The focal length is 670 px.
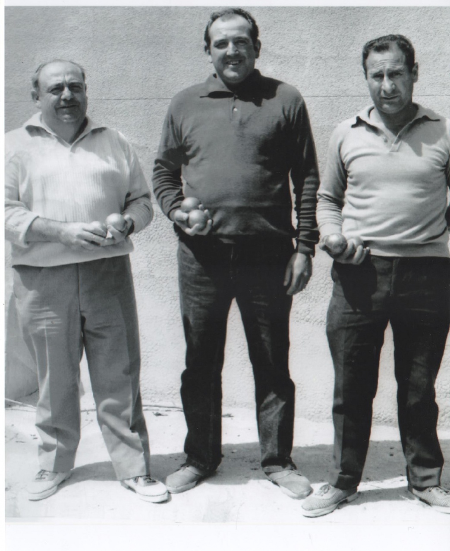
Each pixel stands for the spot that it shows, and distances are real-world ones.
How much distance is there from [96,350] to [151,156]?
1457mm

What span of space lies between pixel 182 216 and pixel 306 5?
5.26 ft

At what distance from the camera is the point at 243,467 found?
353 centimetres

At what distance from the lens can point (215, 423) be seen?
10.9 feet

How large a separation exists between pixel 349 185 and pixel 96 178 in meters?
1.14

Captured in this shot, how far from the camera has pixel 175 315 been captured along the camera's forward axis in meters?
4.29

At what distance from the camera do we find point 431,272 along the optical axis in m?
2.90

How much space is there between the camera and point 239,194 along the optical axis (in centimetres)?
298

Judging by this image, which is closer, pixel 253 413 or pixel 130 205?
pixel 130 205

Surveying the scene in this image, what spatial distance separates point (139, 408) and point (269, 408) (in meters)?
0.64

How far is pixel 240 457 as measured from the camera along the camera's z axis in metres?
3.65

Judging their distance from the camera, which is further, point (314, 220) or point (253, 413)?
point (253, 413)

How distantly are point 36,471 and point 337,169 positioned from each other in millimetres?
2120

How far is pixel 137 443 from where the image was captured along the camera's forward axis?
324 cm

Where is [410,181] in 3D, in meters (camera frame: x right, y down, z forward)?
(0.78, -0.40, 2.82)

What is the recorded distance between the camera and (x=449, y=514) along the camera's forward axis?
3014mm

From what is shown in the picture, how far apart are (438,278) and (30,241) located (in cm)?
182

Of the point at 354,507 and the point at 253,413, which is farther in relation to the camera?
the point at 253,413

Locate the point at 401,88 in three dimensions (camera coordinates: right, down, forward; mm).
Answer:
(739, -785, 2793)

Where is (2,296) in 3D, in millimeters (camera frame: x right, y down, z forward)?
(-1135, 106, 3414)

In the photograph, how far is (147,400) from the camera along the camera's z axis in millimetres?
4359
